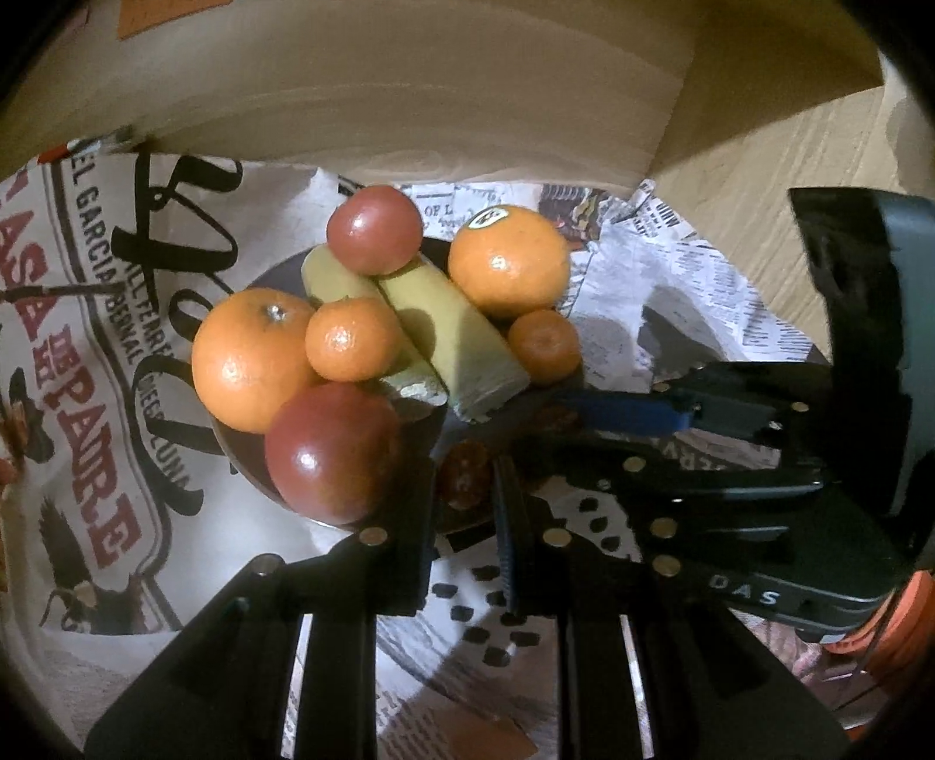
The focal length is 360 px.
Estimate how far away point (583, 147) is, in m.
0.298
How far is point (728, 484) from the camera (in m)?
0.079
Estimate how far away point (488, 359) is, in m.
0.150
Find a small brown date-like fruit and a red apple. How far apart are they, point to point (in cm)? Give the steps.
Small brown date-like fruit: at (466, 473), depth: about 11.7 cm
Red apple: at (332, 442), depth: about 9.8 cm
Difference in the image plane: about 4.1 cm
Depth difference = 11.7 - 9.8 = 1.9 cm
Total distance = sqrt(difference in the image plane^2 + depth difference^2) = sqrt(4.1^2 + 1.9^2) = 4.5 cm
